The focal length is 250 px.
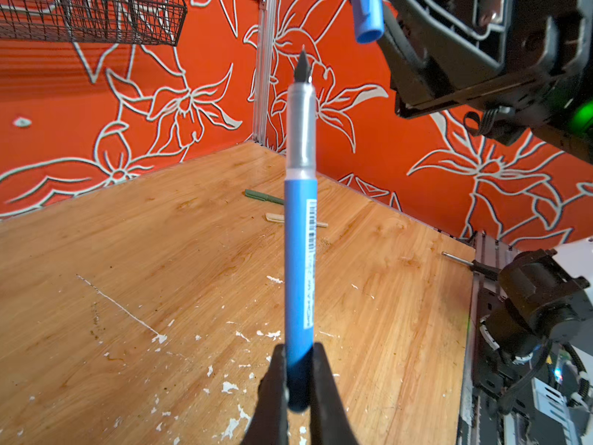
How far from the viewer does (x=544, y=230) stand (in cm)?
56.3

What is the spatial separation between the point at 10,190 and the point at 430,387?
737 millimetres

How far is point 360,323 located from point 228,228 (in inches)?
11.47

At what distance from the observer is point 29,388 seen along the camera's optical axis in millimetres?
271

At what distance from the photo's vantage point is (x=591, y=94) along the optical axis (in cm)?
17.7

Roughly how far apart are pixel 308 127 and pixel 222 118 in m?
0.76

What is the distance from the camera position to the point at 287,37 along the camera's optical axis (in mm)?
710

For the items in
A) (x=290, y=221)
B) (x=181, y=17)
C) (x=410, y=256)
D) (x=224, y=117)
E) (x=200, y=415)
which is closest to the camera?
(x=290, y=221)

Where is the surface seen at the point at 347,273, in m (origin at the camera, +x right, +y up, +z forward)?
(0.093, -0.086, 0.459)

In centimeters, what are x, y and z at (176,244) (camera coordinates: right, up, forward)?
(-21.4, -3.5, 45.0)

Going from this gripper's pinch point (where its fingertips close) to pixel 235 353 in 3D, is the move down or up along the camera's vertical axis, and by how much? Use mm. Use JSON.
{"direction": "down", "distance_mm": 109}

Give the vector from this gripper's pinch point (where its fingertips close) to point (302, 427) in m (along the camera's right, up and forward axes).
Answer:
(0.007, -0.162, 0.185)

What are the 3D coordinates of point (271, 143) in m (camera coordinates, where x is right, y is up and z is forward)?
(-0.090, 0.271, 0.905)

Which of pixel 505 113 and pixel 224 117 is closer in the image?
pixel 505 113

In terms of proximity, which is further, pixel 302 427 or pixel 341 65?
pixel 341 65

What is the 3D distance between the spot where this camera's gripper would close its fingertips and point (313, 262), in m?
0.04

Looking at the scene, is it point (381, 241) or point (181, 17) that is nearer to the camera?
point (181, 17)

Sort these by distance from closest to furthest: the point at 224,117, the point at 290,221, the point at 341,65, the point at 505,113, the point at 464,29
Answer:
1. the point at 290,221
2. the point at 464,29
3. the point at 505,113
4. the point at 341,65
5. the point at 224,117

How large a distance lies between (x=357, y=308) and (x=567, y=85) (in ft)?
1.10

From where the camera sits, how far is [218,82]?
691 mm

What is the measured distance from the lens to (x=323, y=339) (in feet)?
1.18

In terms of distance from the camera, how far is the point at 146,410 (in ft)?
0.89

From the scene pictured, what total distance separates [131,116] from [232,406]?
1.873 feet

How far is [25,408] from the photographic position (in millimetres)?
259

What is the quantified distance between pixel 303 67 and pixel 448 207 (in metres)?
0.70

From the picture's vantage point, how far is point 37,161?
0.46 metres

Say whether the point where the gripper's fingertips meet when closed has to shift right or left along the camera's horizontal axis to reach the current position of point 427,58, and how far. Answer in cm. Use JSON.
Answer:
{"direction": "right", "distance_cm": 7.6}
